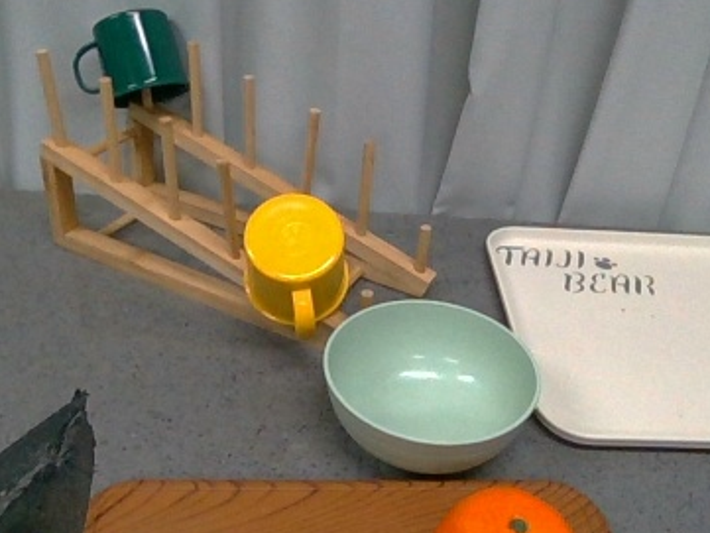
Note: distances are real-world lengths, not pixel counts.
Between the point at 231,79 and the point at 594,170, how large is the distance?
350mm

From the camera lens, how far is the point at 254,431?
514 mm

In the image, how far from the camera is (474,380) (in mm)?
537

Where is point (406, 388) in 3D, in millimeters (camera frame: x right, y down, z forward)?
(35, 84, 542)

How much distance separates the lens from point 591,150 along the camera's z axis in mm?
732

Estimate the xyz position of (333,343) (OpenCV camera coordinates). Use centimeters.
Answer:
(-1.4, 4.9, 50.4)

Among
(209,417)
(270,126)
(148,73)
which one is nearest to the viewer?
(209,417)

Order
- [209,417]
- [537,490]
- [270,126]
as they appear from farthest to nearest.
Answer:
1. [270,126]
2. [209,417]
3. [537,490]

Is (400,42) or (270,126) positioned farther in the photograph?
(270,126)

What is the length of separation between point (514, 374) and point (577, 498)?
0.087 m

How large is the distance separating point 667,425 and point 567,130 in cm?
31.4

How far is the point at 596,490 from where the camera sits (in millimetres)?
492

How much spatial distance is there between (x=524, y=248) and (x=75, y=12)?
459 mm

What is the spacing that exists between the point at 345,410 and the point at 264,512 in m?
0.074

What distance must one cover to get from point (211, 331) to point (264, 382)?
0.073 m

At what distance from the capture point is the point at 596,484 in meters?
0.495

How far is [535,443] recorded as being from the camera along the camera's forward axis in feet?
1.723

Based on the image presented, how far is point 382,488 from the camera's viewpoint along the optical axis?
46.4 centimetres

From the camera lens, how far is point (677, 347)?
2.053 ft

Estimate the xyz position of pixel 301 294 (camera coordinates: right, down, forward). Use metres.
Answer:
(-0.035, 0.018, 0.518)

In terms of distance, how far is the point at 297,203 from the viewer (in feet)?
1.742

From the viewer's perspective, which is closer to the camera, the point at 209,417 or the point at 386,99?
the point at 209,417

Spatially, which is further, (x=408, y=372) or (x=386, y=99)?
(x=386, y=99)
